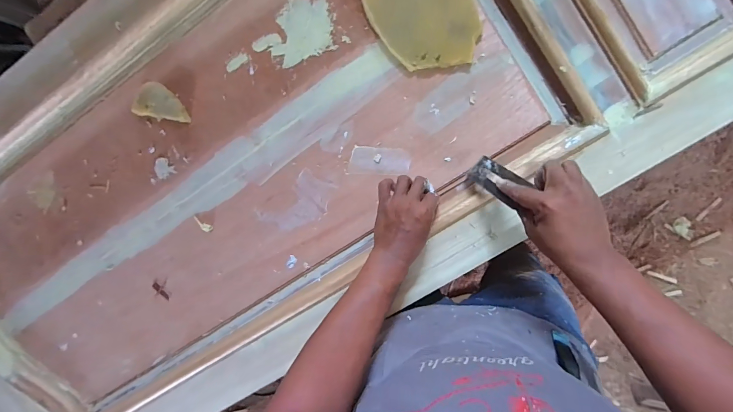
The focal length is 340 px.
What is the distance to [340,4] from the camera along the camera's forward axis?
568 mm

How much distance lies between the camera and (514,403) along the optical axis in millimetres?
299

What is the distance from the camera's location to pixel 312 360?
1.322 ft

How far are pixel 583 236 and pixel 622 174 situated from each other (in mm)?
233

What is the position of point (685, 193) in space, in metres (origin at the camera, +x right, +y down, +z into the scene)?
(1.216, -0.049, 1.294)

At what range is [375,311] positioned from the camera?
0.444 metres

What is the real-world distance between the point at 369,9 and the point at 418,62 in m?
0.119

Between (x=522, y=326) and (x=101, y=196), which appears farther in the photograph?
(x=101, y=196)

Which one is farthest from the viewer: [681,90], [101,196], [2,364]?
[2,364]

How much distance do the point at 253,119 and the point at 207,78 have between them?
112 mm

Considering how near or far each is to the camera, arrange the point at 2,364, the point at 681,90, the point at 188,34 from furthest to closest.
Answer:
the point at 2,364
the point at 188,34
the point at 681,90

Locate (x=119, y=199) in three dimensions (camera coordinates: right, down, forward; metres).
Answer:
(-0.484, -0.013, 0.666)

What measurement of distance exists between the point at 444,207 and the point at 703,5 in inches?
19.32

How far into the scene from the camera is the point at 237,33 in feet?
1.938

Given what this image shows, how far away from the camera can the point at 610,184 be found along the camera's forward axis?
545 mm

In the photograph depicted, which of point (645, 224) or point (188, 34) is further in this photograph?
point (645, 224)

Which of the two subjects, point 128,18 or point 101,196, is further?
point 101,196

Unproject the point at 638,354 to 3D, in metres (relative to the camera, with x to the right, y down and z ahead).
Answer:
(0.285, 0.156, 0.355)

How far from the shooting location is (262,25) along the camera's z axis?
0.589m

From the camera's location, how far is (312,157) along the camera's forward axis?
23.60 inches

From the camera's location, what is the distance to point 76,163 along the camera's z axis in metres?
0.659

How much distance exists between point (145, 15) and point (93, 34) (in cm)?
10.1

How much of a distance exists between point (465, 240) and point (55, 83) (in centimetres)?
80.7
